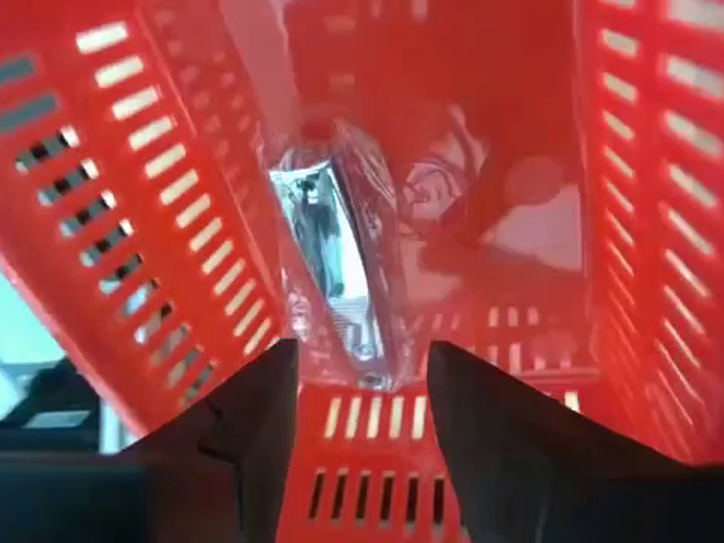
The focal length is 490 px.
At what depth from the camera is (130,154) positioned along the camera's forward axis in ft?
0.35

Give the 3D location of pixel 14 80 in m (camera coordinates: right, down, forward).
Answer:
(-0.062, -0.034, 0.082)

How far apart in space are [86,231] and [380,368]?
10.2 cm

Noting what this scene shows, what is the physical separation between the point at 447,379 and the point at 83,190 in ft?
0.27

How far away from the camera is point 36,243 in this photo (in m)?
0.09

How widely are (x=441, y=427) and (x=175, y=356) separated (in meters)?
0.07

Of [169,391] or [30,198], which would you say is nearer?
[30,198]

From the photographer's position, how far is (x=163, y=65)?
0.390 ft

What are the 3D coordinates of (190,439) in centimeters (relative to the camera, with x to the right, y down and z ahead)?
(-2.2, 2.1, 6.1)

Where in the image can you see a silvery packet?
(338,243)

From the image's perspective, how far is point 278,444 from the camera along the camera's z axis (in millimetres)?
82

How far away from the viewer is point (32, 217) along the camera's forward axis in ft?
0.28

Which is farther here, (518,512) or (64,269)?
(64,269)

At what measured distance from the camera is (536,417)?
0.232 feet

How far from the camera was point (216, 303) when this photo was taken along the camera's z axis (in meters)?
0.14

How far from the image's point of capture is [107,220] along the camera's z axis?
102 mm

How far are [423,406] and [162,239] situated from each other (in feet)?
0.34
